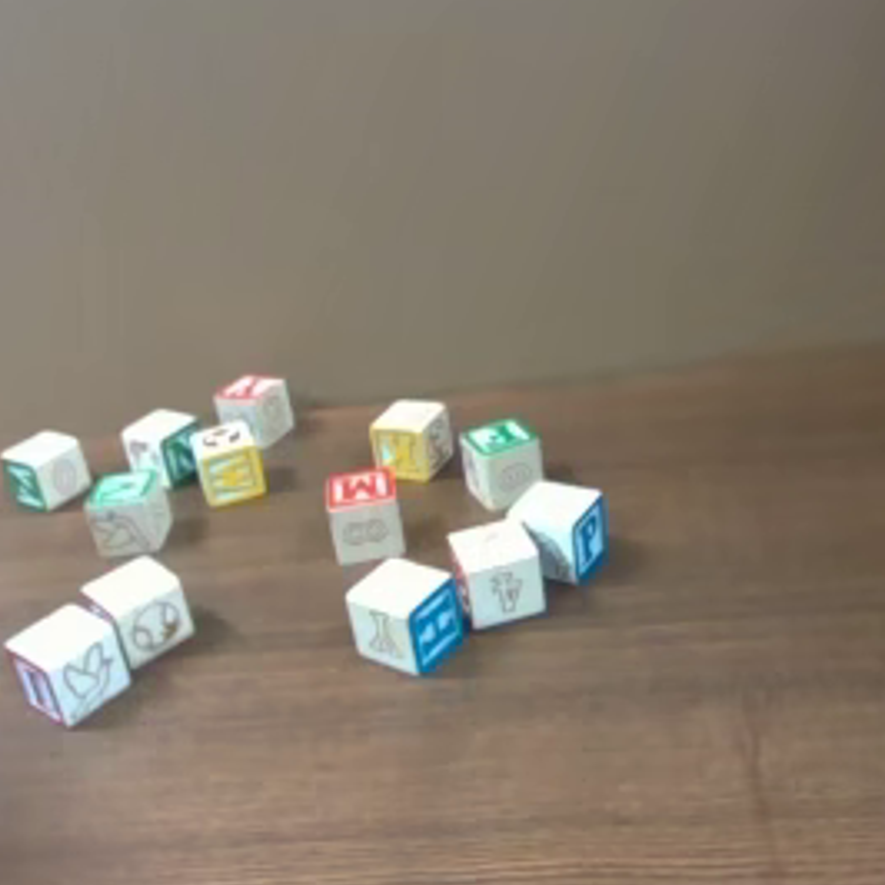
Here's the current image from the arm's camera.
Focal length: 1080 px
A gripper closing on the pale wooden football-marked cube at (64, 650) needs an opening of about 4 cm.
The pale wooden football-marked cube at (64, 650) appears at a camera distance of 41 cm.
